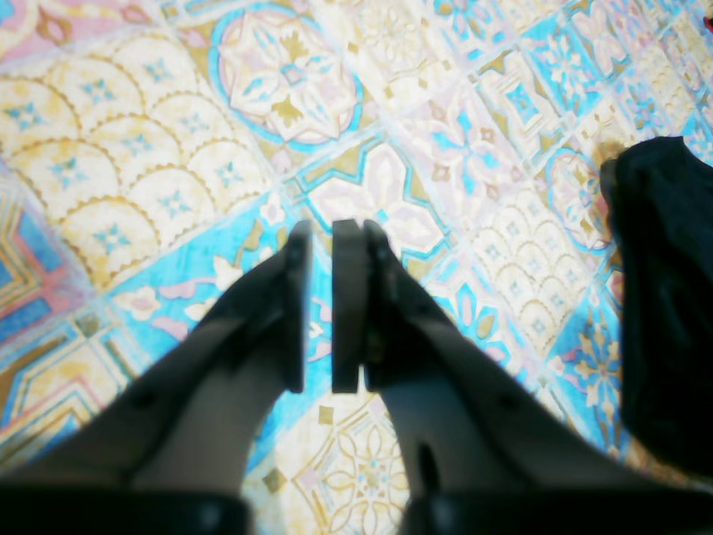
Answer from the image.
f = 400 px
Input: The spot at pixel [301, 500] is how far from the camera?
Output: 16.8 cm
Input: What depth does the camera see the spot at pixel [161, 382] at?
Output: 6.4 cm
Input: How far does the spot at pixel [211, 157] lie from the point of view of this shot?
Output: 18.3 cm
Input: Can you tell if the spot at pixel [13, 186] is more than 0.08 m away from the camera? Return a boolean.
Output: True
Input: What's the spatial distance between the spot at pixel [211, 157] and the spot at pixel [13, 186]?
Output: 7.5 cm
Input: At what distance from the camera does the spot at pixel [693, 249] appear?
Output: 33.4 cm
